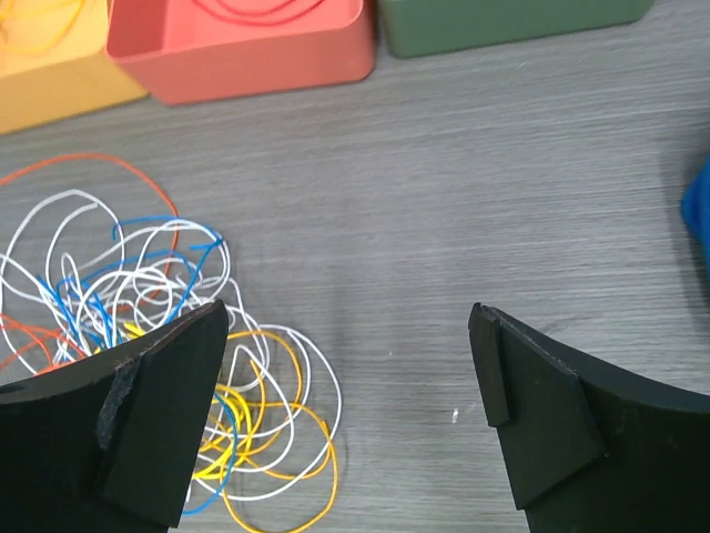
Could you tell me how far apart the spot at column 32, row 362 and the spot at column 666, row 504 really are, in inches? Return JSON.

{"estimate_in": 15.5}

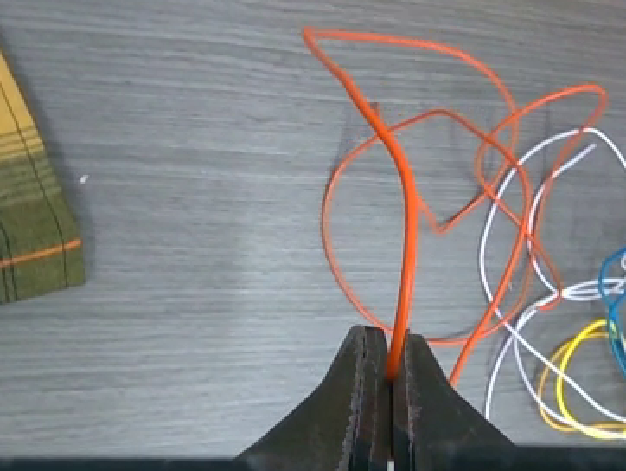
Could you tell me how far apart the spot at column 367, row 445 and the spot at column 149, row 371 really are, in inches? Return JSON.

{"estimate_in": 9.2}

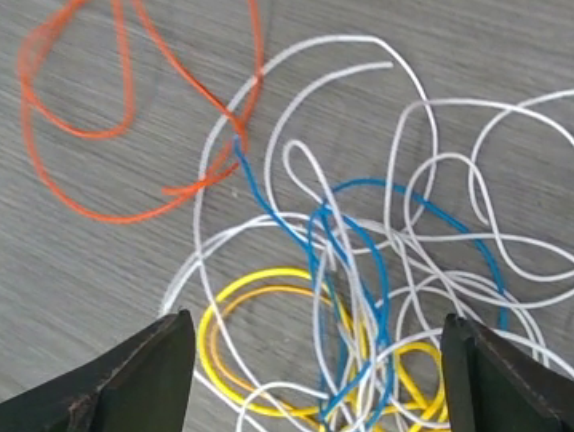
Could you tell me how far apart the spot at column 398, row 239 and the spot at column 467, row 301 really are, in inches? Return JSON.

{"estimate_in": 1.5}

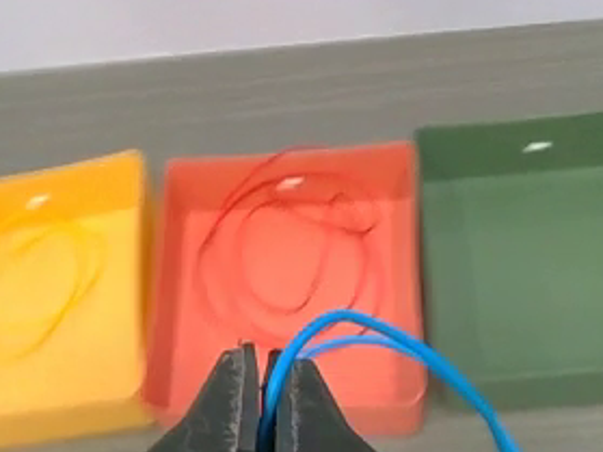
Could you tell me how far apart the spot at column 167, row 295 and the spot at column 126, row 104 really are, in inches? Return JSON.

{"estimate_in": 8.9}

